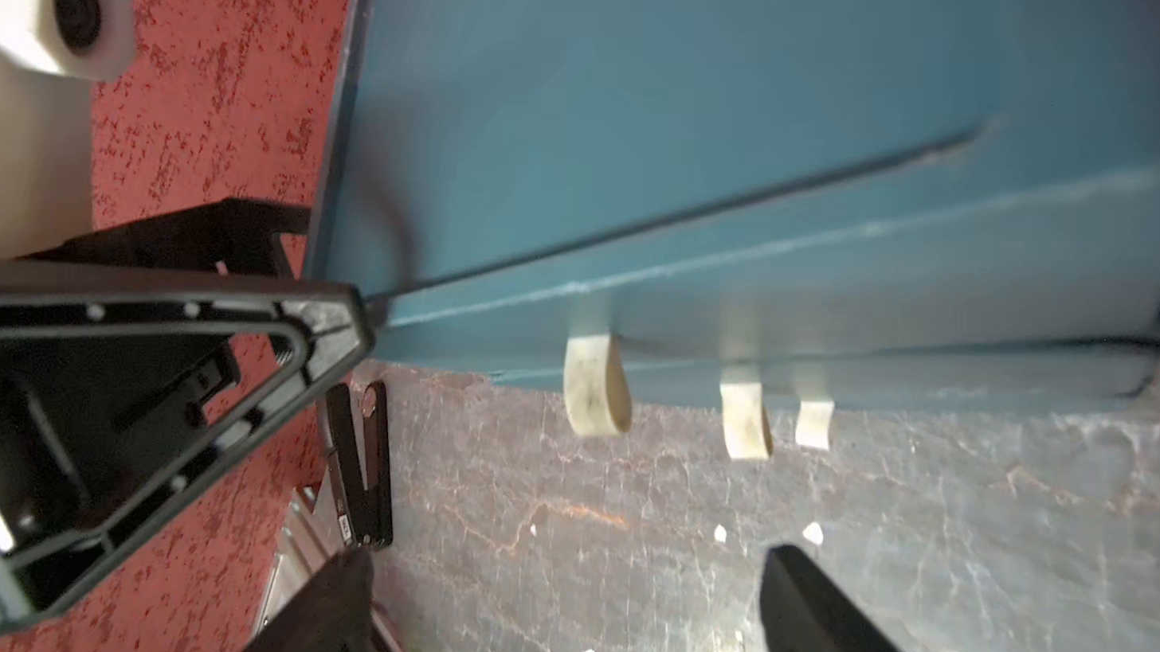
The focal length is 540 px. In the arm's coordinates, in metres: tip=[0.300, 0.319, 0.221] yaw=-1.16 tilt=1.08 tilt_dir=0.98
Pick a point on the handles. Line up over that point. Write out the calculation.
Handles: at (596, 388)
Spot straight below the gripper: (900, 536)
Gap right in the picture ≈ 0.006 m (measured in the arm's xy plane; from this camera angle, the point appears left of the landing spot)
Gap up in the picture ≈ 0.032 m
Picture right, in the arm's axes = (cos(yaw), sin(yaw)) = (cos(-1.16), sin(-1.16)) = (0.399, -0.917)
Picture up, in the arm's axes = (-sin(yaw), cos(yaw)) = (0.917, 0.399)
Move = gap right × picture right + gap up × picture up = 0.006 × (0.399, -0.917) + 0.032 × (0.917, 0.399) = (0.032, 0.007) m
Goal = tip + move = (0.300, 0.319) + (0.032, 0.007) = (0.332, 0.326) m
Distance to move = √(0.032² + 0.007²) = 0.033 m
Lined up already (within 0.02 m)? 0.033 ≥ 0.02, so no
